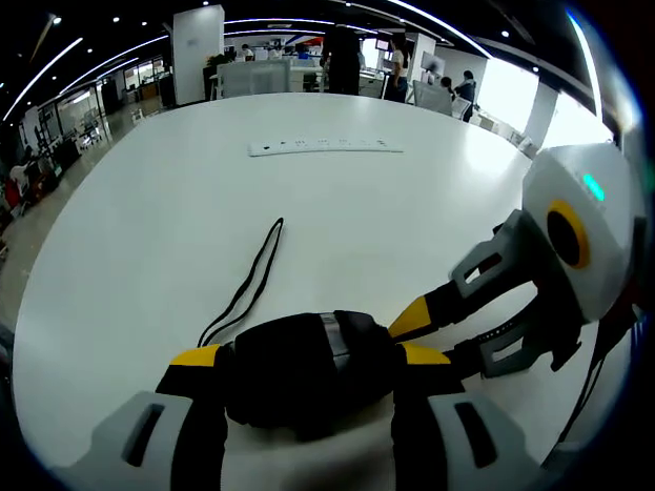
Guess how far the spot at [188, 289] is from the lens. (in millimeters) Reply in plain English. The range from the camera to the spot at [188, 289] is 161 mm.
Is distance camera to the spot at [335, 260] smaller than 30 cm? Yes.
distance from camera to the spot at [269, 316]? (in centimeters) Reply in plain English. From the lens, the spot at [269, 316] is about 15.9 cm away.
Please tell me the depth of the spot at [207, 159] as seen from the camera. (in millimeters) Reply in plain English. The distance from the camera to the spot at [207, 159] is 308 mm.
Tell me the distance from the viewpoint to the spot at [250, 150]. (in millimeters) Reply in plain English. Along the camera's viewing axis, the spot at [250, 150] is 332 mm out.
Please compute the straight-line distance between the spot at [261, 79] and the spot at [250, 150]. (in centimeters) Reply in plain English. In the real scene, the spot at [261, 79] and the spot at [250, 150] are separated by 124.4 cm, point to point.
